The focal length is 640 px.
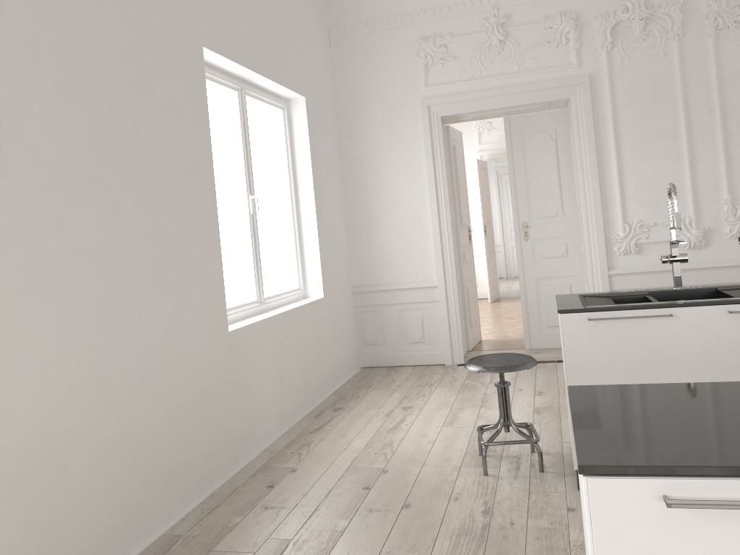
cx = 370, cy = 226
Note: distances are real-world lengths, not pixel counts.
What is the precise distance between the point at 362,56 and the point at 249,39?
1991 millimetres

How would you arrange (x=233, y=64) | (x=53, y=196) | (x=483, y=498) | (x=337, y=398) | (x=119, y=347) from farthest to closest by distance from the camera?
(x=337, y=398) → (x=233, y=64) → (x=483, y=498) → (x=119, y=347) → (x=53, y=196)

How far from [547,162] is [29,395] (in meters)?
5.27

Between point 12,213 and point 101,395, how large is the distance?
35.1 inches

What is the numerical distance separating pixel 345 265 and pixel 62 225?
3808mm

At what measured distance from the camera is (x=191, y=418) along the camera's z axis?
11.3 ft

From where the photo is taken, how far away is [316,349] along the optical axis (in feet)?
17.5

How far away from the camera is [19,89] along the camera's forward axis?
8.22 feet

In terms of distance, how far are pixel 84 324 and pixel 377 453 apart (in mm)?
1983

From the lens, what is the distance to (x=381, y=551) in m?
2.71

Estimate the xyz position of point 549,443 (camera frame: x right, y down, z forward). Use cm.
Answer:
(107, 129, 381)

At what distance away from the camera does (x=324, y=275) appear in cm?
568

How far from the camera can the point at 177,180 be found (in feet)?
11.6

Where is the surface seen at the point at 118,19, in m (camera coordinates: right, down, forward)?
(-1.24, -1.02, 3.15)

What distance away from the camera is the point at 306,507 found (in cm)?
322

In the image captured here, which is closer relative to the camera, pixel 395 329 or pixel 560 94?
pixel 560 94

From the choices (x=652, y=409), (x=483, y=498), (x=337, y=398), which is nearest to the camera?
(x=652, y=409)

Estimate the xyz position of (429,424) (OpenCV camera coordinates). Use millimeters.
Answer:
(409, 1360, 4385)

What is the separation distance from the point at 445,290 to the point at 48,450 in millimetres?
4219

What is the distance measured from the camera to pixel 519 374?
18.2ft

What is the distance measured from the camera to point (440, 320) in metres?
6.23

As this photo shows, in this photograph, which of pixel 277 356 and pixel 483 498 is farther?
pixel 277 356

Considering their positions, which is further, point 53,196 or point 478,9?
point 478,9
